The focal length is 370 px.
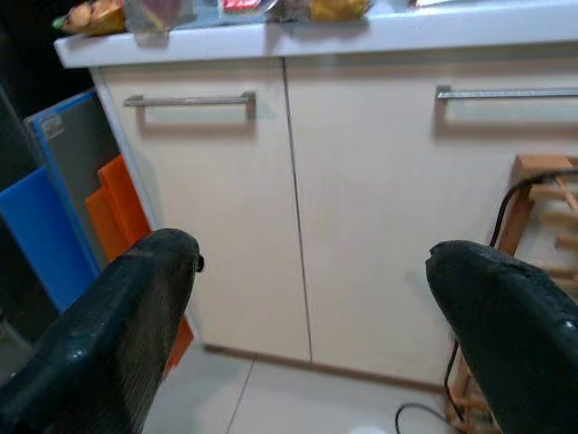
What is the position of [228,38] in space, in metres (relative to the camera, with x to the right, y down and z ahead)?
(-0.081, -0.225, 0.476)

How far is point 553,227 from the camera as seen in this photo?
473mm

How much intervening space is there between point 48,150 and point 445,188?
569 millimetres

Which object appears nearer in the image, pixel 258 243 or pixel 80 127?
pixel 80 127

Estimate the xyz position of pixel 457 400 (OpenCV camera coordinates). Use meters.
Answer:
(0.347, 0.393, 0.759)

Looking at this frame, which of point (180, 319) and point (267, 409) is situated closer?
point (180, 319)

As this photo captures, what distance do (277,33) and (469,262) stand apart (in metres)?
0.439

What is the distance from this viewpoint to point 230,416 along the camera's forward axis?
85.5 cm

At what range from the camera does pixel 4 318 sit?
796mm

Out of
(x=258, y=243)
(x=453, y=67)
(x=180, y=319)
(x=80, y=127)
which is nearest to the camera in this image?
(x=180, y=319)

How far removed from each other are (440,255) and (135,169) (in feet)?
2.113

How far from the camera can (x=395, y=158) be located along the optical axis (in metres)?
0.521

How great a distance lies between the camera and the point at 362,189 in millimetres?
569

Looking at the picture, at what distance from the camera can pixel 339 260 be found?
2.205 feet

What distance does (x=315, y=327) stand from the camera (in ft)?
2.674

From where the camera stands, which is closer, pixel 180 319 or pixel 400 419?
pixel 180 319

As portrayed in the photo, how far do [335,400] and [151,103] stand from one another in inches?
29.52

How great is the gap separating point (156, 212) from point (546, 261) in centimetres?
65.9

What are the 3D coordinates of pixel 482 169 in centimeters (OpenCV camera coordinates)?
(26.0, -5.7, 49.4)

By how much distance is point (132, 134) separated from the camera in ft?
2.052

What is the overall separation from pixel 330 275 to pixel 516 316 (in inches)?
25.28

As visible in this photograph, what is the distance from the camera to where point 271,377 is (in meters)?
0.920

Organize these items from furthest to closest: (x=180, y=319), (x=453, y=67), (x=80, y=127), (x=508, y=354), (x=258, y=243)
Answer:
(x=258, y=243) > (x=80, y=127) > (x=453, y=67) > (x=180, y=319) > (x=508, y=354)
